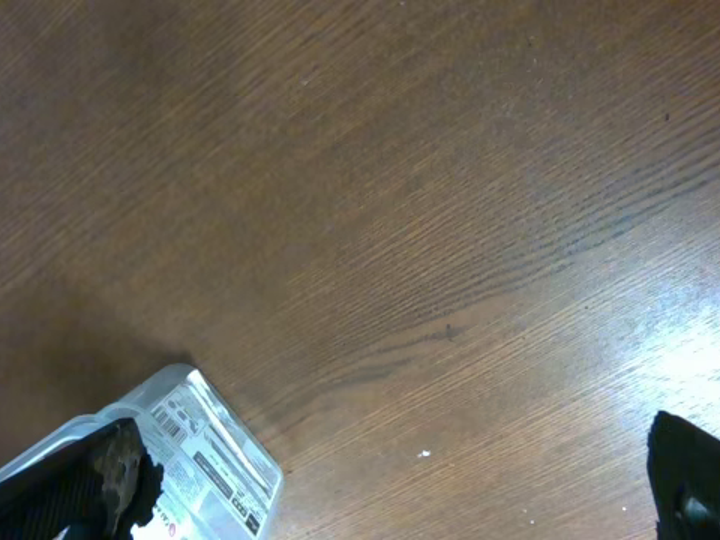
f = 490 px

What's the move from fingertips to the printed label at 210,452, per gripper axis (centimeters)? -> Left by 9.4 centimetres, then down by 13.4 centimetres, then forward by 13.1 centimetres.
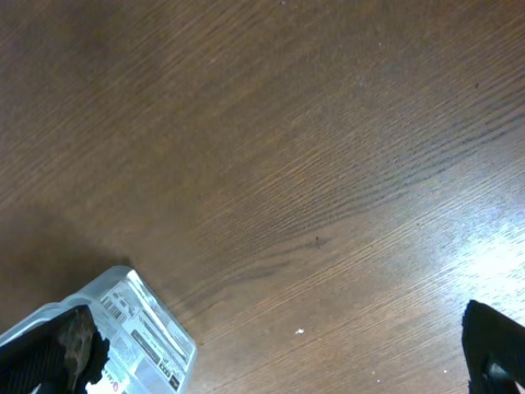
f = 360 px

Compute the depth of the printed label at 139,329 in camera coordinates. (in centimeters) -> ~26.6 centimetres.
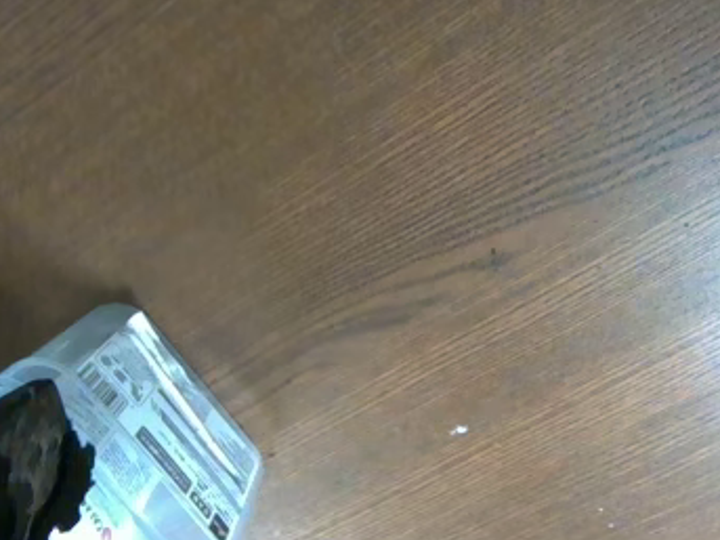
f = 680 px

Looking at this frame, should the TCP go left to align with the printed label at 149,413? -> Yes.
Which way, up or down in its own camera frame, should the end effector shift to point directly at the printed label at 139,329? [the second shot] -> Down.
